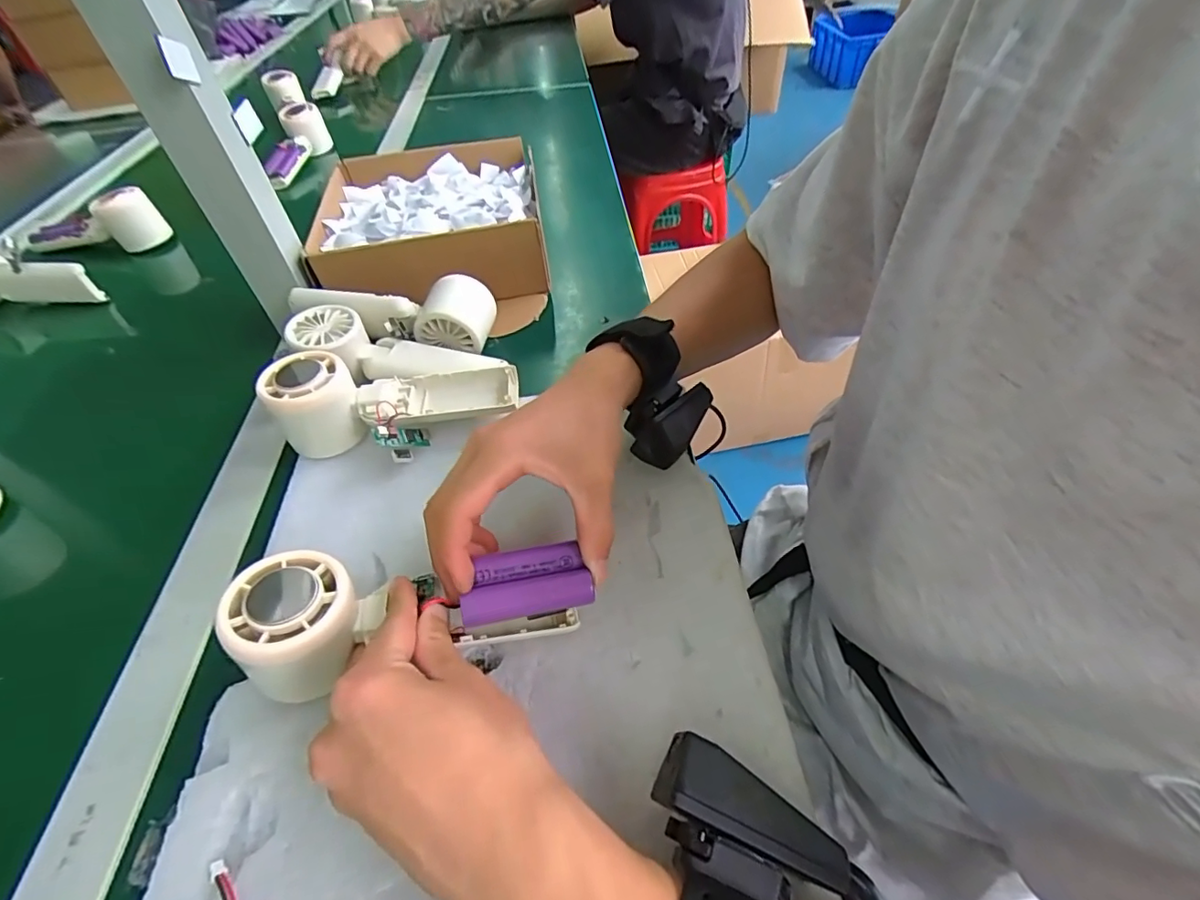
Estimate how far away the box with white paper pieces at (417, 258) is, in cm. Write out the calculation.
Edges: (304, 244), (545, 242)
Actual size ≈ 24.4 cm
Size in the image = sqrt((545 - 304)^2 + (244 - 242)^2) = 241 px
Focal length ≈ 530 px
Distance = focal length * actual size / size in the image = 530 * 24.4 / 241 = 53.7 cm
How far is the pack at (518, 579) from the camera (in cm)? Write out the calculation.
Edges: (458, 606), (593, 582)
Actual size ≈ 7.0 cm
Size in the image = sqrt((593 - 458)^2 + (606 - 582)^2) = 137 px
Distance = focal length * actual size / size in the image = 530 * 7.0 / 137 = 27.1 cm
